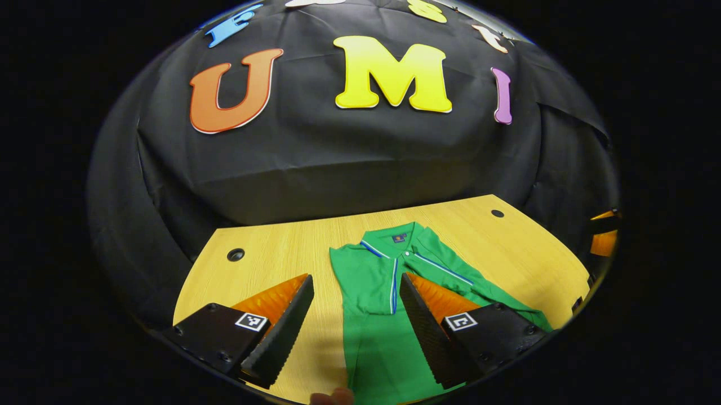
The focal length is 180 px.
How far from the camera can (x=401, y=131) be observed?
0.430 metres

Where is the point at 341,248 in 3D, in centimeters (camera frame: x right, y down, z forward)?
(-3.9, 10.7, 38.1)

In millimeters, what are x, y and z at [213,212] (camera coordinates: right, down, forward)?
(-462, 27, 430)

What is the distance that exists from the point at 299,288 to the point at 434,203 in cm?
55.4

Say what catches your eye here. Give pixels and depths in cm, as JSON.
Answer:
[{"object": "bare wooden counter", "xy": [281, 253], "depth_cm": 37.0}]

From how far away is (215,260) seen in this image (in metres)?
0.323

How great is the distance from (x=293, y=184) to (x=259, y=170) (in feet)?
0.340

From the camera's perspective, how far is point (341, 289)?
28.4 centimetres

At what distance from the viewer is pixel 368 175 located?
1.561ft

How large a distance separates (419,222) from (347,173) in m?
0.247

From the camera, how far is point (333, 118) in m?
0.388

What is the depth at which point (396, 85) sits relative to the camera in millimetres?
364

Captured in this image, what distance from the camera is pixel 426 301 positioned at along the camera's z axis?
0.313 feet

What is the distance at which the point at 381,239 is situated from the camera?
0.405 m

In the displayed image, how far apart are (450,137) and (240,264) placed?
68.2 centimetres

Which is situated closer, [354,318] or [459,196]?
[354,318]

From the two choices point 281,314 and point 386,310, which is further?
point 386,310

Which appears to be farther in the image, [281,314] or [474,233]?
[474,233]
